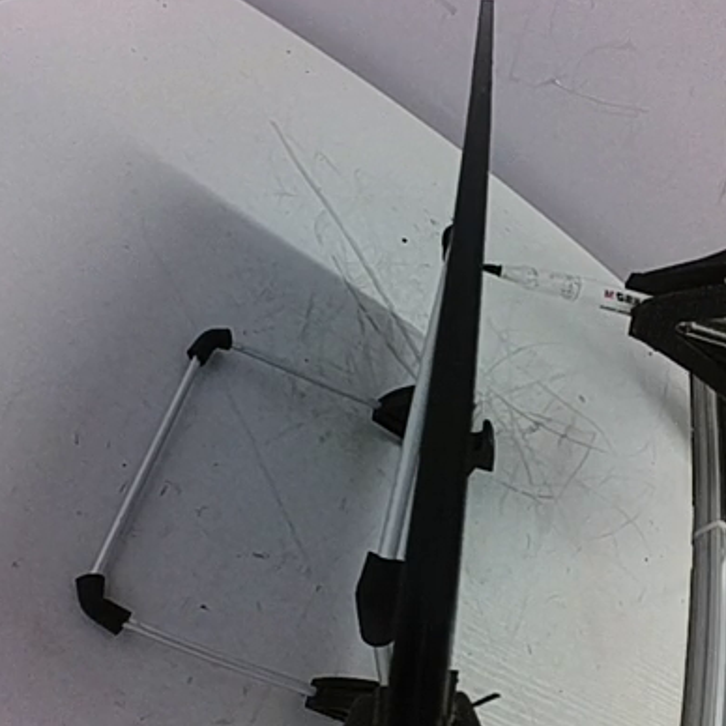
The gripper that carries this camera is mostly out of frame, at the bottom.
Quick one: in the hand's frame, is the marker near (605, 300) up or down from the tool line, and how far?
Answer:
Up: 0.8 inches.
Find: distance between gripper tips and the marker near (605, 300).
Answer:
About 6.6 inches.
